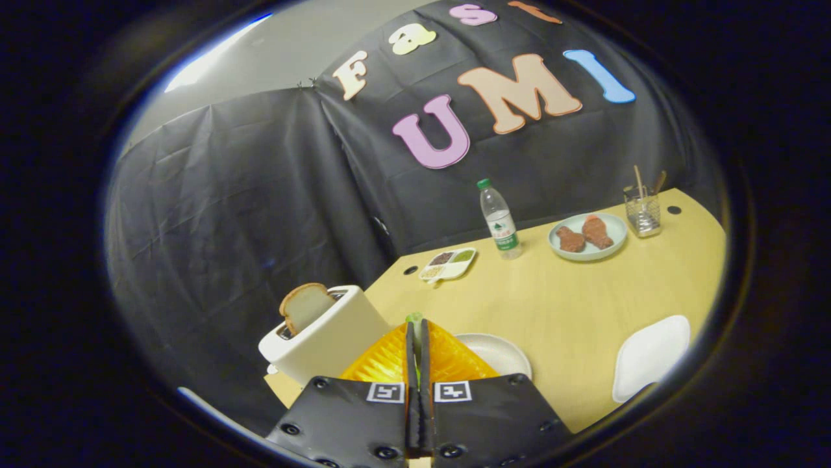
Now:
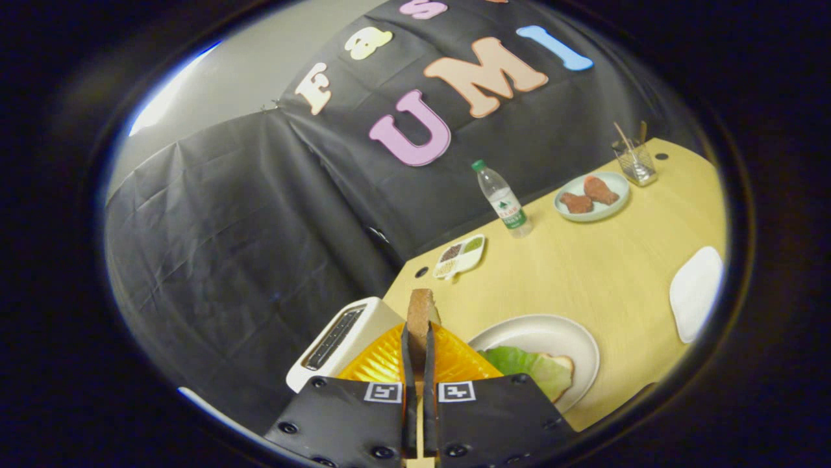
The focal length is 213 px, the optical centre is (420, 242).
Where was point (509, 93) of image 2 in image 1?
[537, 115]
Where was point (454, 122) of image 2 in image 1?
[476, 133]
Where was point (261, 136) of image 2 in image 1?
[291, 111]
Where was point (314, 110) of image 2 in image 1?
[346, 96]
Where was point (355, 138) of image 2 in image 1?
[379, 130]
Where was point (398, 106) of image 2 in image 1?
[426, 108]
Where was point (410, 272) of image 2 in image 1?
[400, 268]
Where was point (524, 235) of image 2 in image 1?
[511, 258]
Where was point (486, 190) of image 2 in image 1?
[485, 208]
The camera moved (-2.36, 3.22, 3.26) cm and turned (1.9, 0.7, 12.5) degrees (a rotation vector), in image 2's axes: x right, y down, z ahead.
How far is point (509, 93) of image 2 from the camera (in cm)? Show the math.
Match in image 1: (537, 115)
Lens distortion: too large to triangulate
Depth by eye ≈ 53.1 cm
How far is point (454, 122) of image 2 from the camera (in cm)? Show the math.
Match in image 1: (476, 133)
Lens distortion: too large to triangulate
Depth by eye ≈ 69.4 cm
